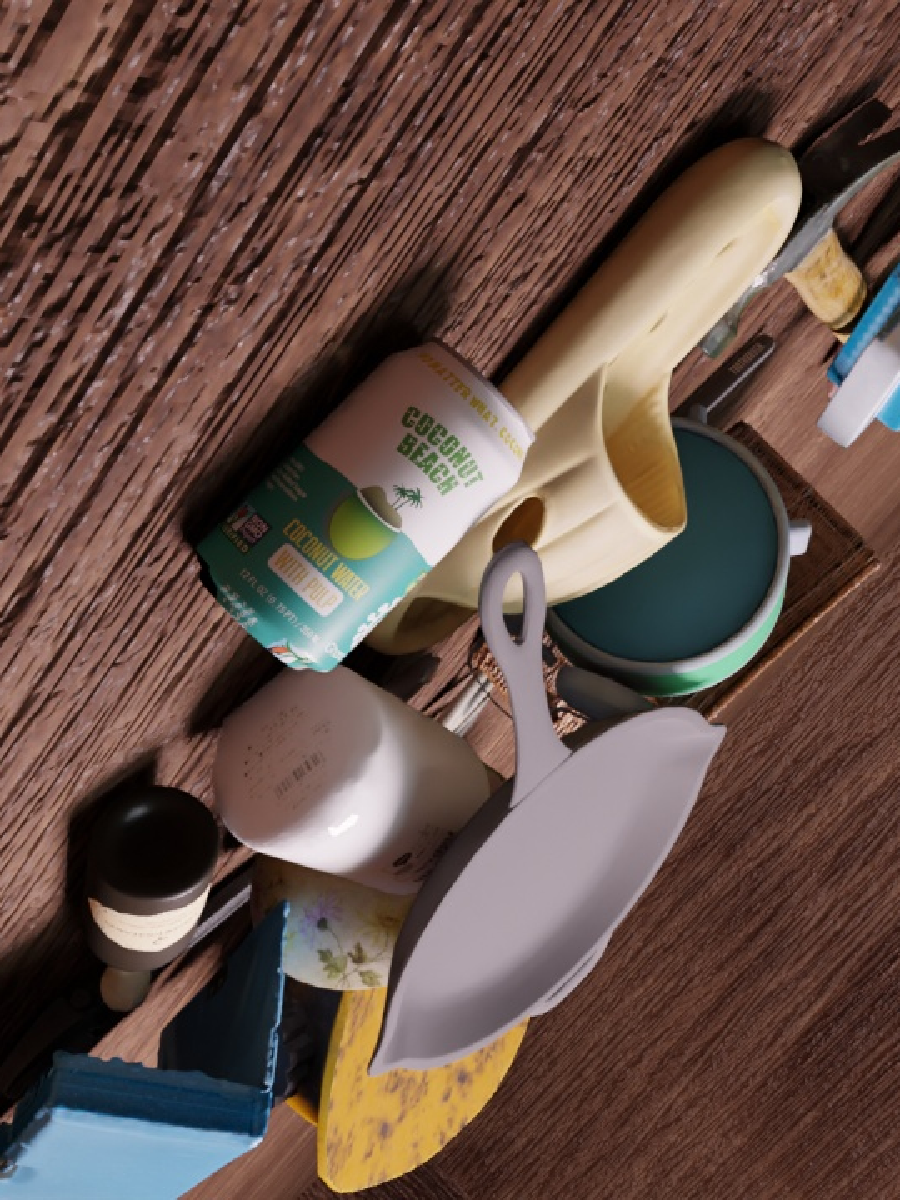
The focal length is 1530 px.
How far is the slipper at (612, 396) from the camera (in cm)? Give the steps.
Edges: (783, 147), (372, 646)
Real span across the line of sight ~ 25.3 cm
Apparent span = sqrt((783 - 372)**2 + (646 - 147)**2) = 646 px
Depth = focal length * real span / apparent span = 1530 * 25.3 / 646 = 59.9 cm
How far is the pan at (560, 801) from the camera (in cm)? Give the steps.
Edges: (523, 542), (398, 1070)
Real span across the line of sight ~ 21.9 cm
Apparent span = sqrt((523 - 398)**2 + (1070 - 542)**2) = 543 px
Depth = focal length * real span / apparent span = 1530 * 21.9 / 543 = 61.7 cm
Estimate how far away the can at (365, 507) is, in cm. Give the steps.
Edges: (241, 627), (489, 381)
Real span across the line of sight ~ 10.7 cm
Apparent span = sqrt((489 - 241)**2 + (627 - 381)**2) = 349 px
Depth = focal length * real span / apparent span = 1530 * 10.7 / 349 = 46.9 cm
